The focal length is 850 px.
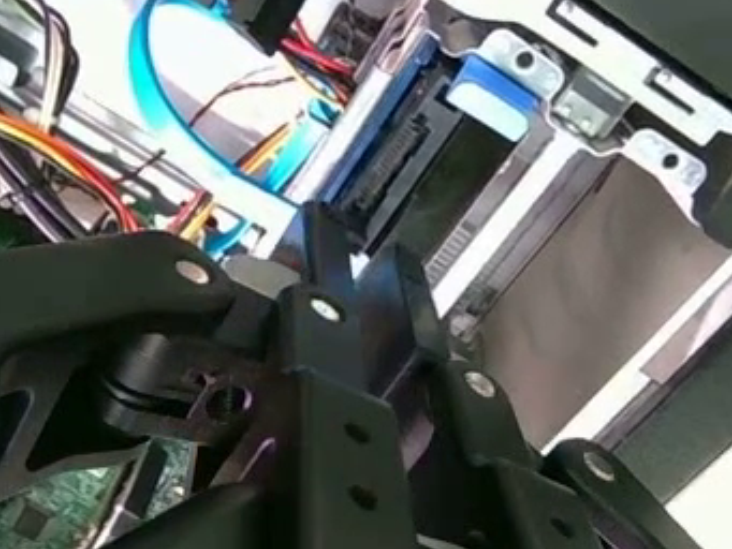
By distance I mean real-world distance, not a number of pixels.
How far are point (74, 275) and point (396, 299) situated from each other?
0.201 feet

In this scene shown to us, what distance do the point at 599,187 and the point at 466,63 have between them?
164 mm

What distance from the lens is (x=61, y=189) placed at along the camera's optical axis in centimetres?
29.0

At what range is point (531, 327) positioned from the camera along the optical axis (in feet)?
1.018

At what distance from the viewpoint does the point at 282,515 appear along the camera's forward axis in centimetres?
8.1

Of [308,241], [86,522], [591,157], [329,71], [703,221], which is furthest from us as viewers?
[86,522]

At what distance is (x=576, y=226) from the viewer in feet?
1.060

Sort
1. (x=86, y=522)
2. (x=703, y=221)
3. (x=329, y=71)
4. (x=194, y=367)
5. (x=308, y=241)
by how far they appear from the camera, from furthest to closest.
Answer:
(x=86, y=522) > (x=329, y=71) > (x=703, y=221) > (x=308, y=241) > (x=194, y=367)

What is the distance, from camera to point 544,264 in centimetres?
33.2

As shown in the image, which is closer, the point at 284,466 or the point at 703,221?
the point at 284,466

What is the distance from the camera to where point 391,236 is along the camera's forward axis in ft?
0.626

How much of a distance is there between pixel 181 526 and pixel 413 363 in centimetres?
5.9

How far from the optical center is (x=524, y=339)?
310 mm

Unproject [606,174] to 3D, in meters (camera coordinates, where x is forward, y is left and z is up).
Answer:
(0.323, -0.088, 0.036)

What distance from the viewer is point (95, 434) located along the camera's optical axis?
10.3 cm

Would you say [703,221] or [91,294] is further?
[703,221]

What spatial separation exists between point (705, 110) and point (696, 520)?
30.3 cm

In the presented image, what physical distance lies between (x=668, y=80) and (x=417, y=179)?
52mm

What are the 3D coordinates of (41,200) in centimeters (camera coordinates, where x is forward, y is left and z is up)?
(27.2, 10.6, 2.4)

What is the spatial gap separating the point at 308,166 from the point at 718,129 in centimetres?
8.3

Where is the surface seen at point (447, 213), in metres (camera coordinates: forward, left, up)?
(0.187, -0.017, 0.013)

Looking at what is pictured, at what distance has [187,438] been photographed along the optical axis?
0.359 feet
